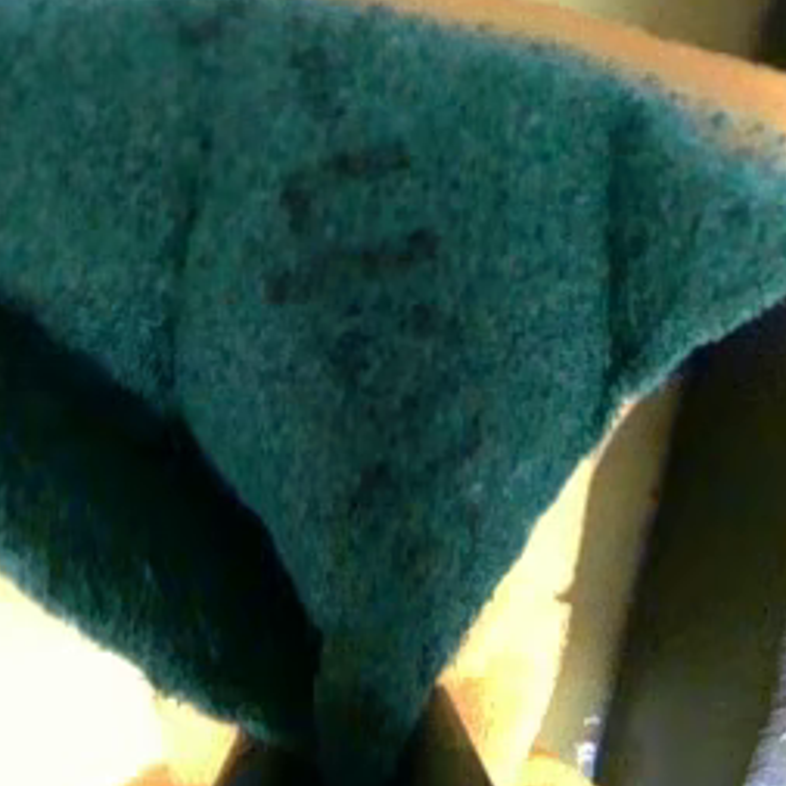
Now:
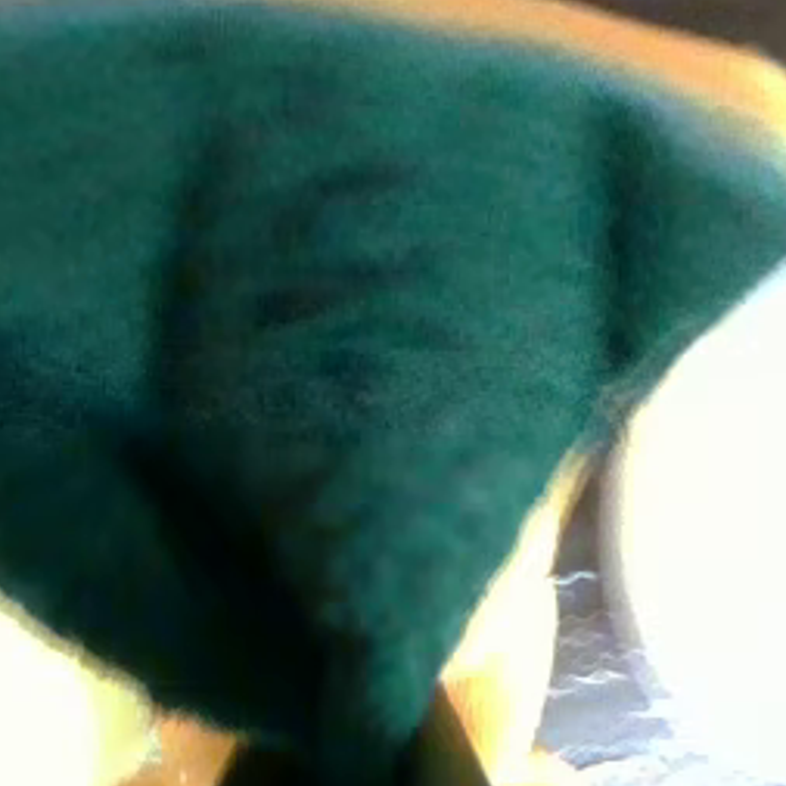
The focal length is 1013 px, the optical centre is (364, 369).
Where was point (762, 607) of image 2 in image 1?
out of view
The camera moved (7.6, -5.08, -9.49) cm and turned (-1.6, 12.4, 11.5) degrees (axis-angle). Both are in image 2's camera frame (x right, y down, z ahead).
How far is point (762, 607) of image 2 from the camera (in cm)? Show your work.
Same point in image 1: out of view, so can't triangulate
Depth by eye ≈ 31.5 cm
